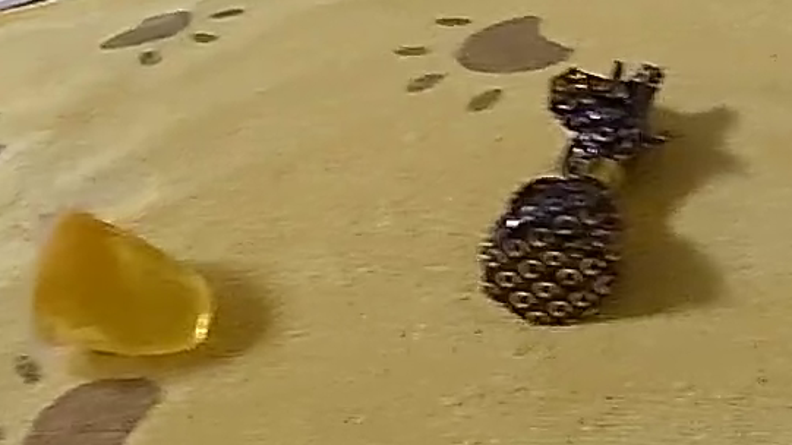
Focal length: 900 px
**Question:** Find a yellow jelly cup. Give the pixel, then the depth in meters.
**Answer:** 120,297, 0.219 m

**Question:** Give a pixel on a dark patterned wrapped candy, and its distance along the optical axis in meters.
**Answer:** 576,207, 0.206 m

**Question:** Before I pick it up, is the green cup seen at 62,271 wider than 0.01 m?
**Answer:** not in view

